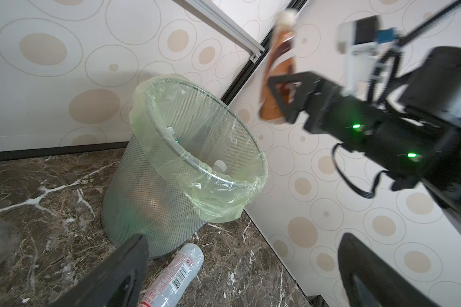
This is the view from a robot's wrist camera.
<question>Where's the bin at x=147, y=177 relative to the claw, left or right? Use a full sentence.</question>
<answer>Aligning the TCP with the bin requires a shift to the left.</answer>
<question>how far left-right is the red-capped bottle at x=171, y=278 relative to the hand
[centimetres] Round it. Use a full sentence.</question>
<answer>The lateral shift required before the jaws line up with the red-capped bottle at x=171, y=278 is 13 centimetres to the left.</answer>
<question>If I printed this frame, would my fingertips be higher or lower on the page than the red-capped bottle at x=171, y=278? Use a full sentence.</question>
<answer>The fingertips are higher in the frame.</answer>
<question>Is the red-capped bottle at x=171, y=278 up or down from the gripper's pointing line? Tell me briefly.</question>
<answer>It's down.</answer>
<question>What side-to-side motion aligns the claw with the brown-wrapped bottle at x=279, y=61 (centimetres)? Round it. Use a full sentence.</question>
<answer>Lining my fingers up with the brown-wrapped bottle at x=279, y=61 takes a sideways move of 6 centimetres to the right.</answer>
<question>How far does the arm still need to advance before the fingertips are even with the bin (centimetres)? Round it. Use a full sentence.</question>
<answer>The gripper's remaining advance to be level with the bin is 18 centimetres.</answer>
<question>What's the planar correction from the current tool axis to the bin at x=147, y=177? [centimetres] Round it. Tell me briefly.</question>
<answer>Go 15 centimetres to the left and 10 centimetres down.</answer>
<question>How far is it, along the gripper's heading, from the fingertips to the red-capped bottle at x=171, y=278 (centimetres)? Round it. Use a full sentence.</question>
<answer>In the gripper's forward direction, the gap from the tips to the red-capped bottle at x=171, y=278 measures 15 centimetres.</answer>
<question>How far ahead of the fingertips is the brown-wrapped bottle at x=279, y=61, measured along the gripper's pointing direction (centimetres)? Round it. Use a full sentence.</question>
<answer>The remaining forward travel before the fingers are even with the brown-wrapped bottle at x=279, y=61 is 25 centimetres.</answer>
